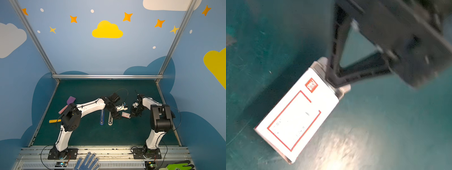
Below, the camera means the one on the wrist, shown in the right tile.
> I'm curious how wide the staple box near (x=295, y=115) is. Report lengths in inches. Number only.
1.5
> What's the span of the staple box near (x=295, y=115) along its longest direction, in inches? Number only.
2.7
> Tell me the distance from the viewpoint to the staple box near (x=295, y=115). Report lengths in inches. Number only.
6.8
